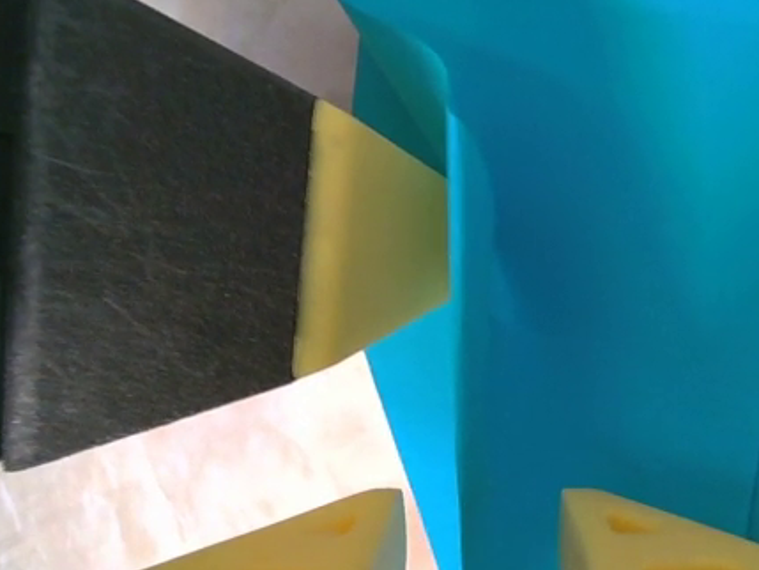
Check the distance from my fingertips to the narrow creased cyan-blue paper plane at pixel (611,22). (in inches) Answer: 3.0
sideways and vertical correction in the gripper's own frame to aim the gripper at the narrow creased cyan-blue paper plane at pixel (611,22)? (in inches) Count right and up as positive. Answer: (0.8, 2.3)
